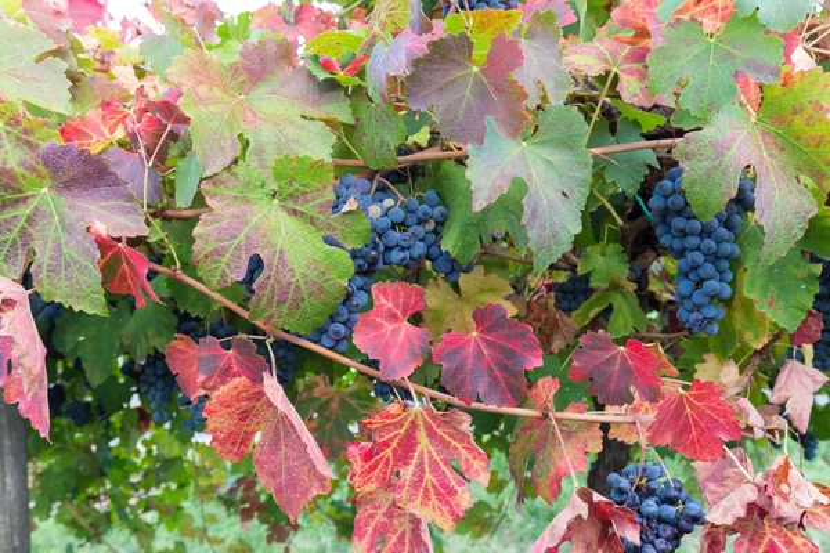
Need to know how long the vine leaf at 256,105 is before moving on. 15.4 centimetres
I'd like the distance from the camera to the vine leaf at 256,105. 96.5 centimetres
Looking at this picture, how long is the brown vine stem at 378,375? 43.8 centimetres
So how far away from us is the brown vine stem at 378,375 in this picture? 97.2 centimetres
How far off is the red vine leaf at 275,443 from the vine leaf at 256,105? 27.5 centimetres
